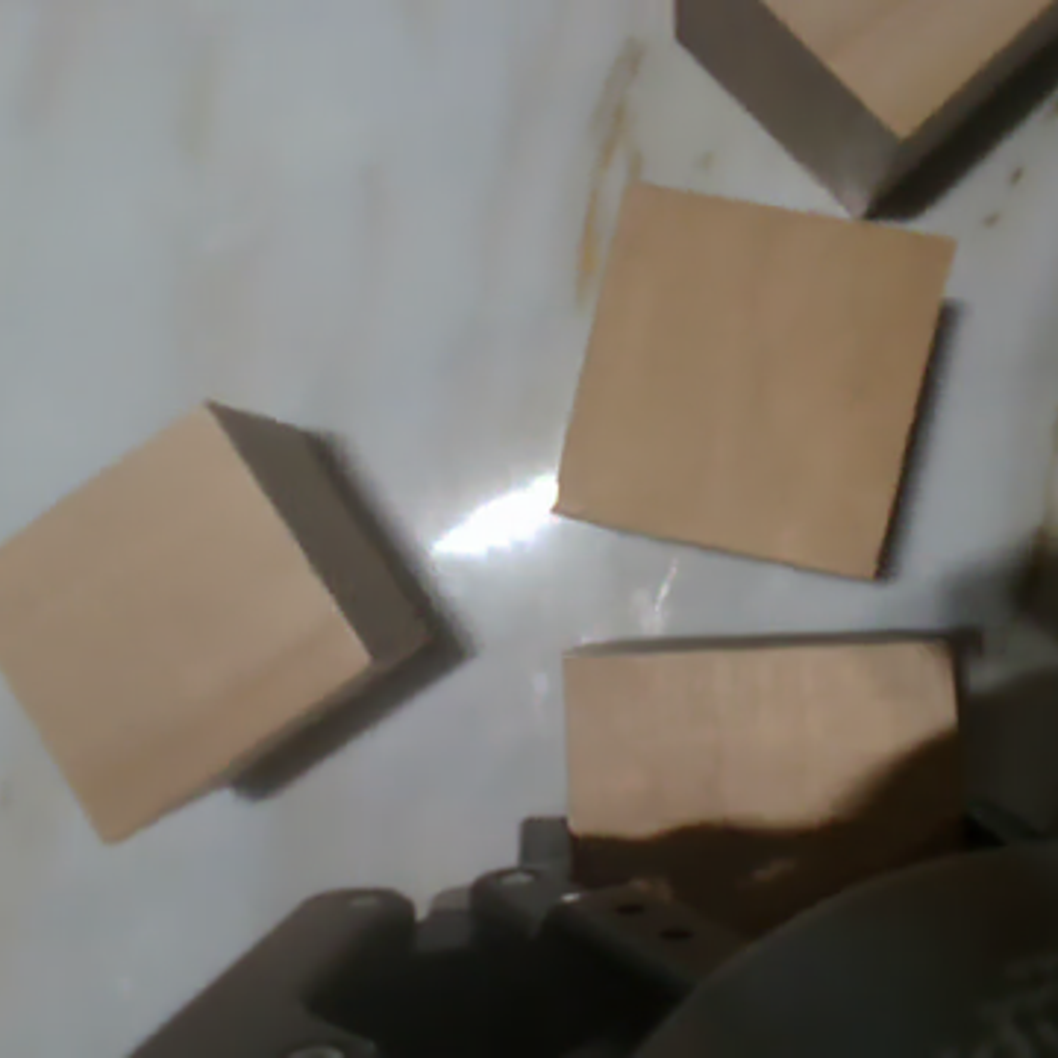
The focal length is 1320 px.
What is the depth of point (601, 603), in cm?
29.1
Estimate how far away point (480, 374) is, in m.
0.297
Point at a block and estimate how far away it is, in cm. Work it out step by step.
Position in the image: (195, 606)
Edge pixels: (99, 477), (275, 741)
Size in pixels = √((275 - 99)² + (741 - 477)²) = 317 px
Actual size ≈ 5.9 cm
Distance = focal length × actual size / size in pixels = 1320 × 5.9 / 317 = 24.6 cm
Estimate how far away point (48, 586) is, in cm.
24.7
